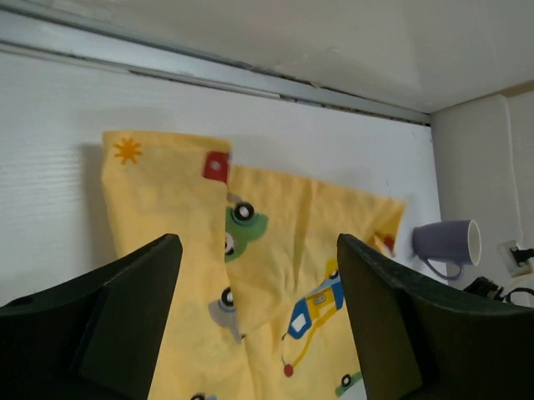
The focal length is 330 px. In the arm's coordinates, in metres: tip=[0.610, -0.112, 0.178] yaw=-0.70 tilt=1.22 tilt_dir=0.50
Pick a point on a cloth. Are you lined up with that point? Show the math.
Cloth: at (269, 329)
Spot straight below the gripper: (127, 250)
Offset right in the picture: about 0.152 m
Offset up in the picture: about -0.080 m
Picture right, in the arm's axes = (cos(yaw), sin(yaw)) = (cos(-0.70), sin(-0.70)) = (0.765, -0.644)
Picture up, in the arm's axes = (-sin(yaw), cos(yaw)) = (0.644, 0.765)
Move = offset right * picture right + offset up * picture up = 0.152 * (0.765, -0.644) + (-0.080) * (0.644, 0.765) = (0.065, -0.159) m
Target = tip + move = (0.610, -0.112) + (0.065, -0.159) = (0.675, -0.271) m
Distance to move = sqrt(0.065^2 + (-0.159)^2) = 0.172 m
Lined up (within 0.02 m)? 0.172 >= 0.02, so no
